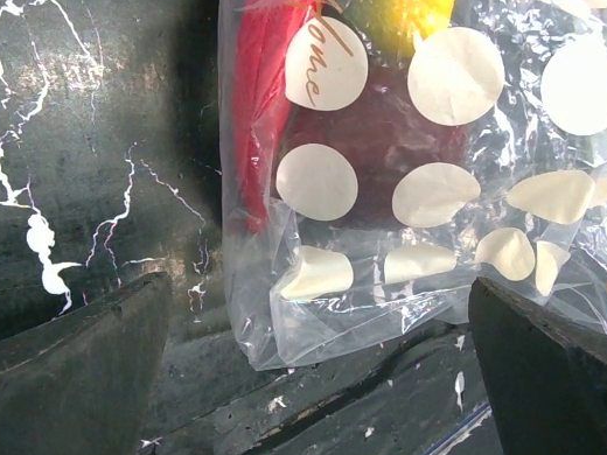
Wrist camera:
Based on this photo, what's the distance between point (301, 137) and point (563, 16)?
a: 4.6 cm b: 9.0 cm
b
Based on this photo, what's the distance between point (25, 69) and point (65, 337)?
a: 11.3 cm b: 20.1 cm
a
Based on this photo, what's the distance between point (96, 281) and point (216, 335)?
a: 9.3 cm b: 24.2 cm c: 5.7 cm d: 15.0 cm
c
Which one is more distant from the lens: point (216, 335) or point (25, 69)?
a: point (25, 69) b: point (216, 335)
b
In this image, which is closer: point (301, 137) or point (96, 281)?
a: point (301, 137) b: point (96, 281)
a
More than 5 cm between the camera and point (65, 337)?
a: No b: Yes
b
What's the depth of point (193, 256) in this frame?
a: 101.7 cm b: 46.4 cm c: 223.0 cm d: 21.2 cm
d
